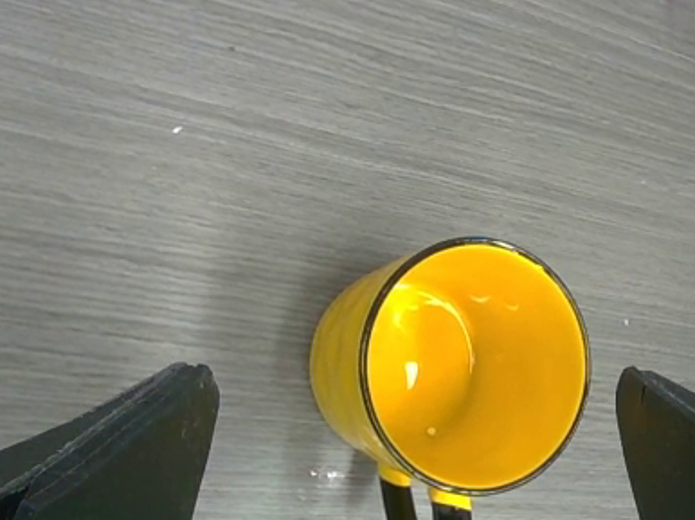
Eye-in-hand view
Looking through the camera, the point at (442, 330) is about 314 mm away.
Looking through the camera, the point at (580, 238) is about 353 mm away.
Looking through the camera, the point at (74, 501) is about 90 mm away.
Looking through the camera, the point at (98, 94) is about 295 mm away.
